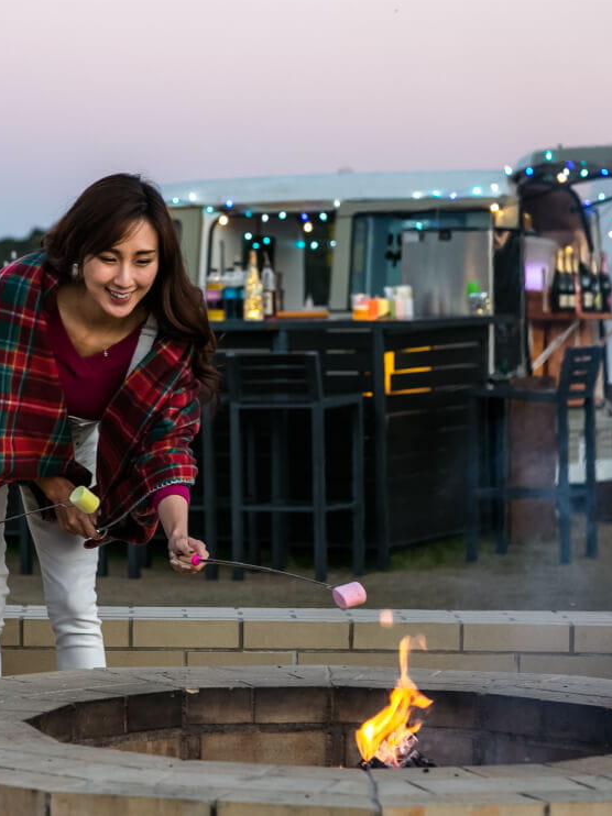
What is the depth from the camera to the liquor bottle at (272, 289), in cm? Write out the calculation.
Edge pixels: (265, 253), (269, 317)
Actual size across the line of sight ≈ 37.1 cm
Apparent size = √((269 - 265)² + (317 - 253)²) = 64 px
Focal length ≈ 1610 px
Depth = focal length × actual size / apparent size = 1610 × 37.1 / 64 = 933.3 cm
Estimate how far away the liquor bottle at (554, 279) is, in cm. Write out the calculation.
Edge pixels: (558, 246), (555, 311)
Actual size across the line of sight ≈ 39.9 cm
Apparent size = √((558 - 555)² + (311 - 246)²) = 65 px
Depth = focal length × actual size / apparent size = 1610 × 39.9 / 65 = 988.3 cm
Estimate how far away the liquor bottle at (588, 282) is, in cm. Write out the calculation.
Edge pixels: (586, 263), (588, 311)
Actual size across the line of sight ≈ 30.6 cm
Apparent size = √((588 - 586)² + (311 - 263)²) = 48 px
Depth = focal length × actual size / apparent size = 1610 × 30.6 / 48 = 1026.4 cm
